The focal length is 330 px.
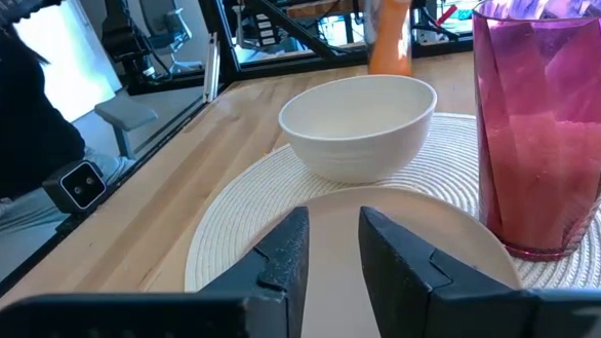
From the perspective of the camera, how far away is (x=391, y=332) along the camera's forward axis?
81 mm

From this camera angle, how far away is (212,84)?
2.086 feet

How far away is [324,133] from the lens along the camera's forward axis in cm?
38.0

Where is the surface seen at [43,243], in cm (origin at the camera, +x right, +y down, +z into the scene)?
(-27.3, 8.0, 35.8)

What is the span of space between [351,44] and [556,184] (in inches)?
22.20

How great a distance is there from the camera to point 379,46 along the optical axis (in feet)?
1.608

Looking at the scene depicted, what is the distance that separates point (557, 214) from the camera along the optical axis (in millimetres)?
195

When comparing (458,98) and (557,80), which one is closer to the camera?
(557,80)

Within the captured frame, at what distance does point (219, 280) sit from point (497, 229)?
221mm

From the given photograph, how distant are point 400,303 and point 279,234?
3.2 centimetres

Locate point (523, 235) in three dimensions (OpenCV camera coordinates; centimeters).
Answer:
(14.5, 4.3, 21.3)

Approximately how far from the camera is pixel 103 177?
1.382ft

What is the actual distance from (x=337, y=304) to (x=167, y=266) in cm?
15.8

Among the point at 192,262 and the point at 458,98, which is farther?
the point at 458,98

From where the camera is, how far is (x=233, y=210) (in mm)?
344

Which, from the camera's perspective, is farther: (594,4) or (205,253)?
(205,253)

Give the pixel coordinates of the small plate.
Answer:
[413, 216]

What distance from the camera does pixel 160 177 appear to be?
43.8cm
